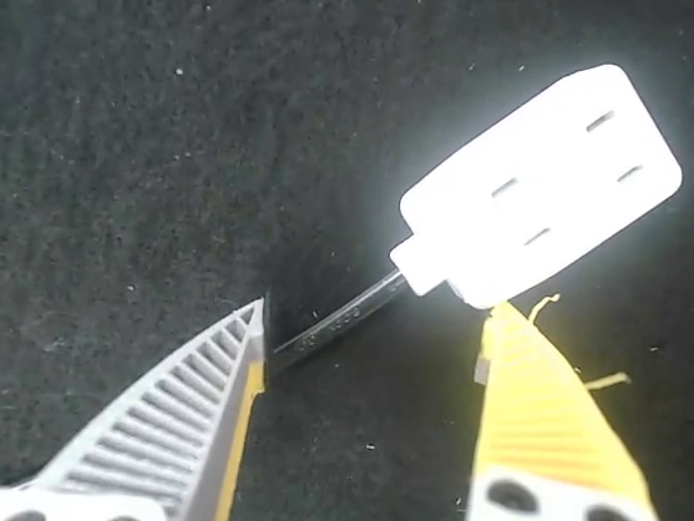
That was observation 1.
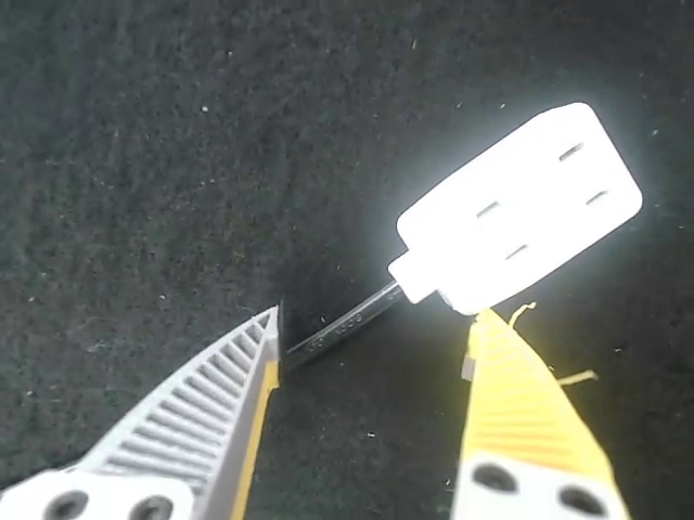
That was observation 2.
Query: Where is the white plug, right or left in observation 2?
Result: Right
